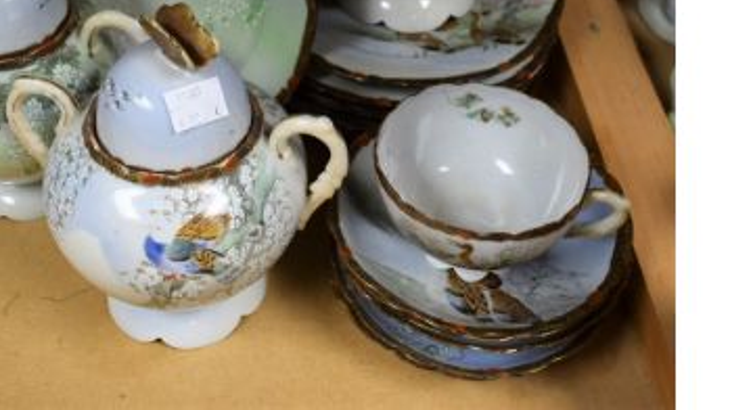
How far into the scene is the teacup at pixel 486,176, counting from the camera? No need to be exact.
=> 35 inches
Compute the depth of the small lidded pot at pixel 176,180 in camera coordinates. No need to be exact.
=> 30 inches
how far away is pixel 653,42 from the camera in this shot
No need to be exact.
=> 40 inches
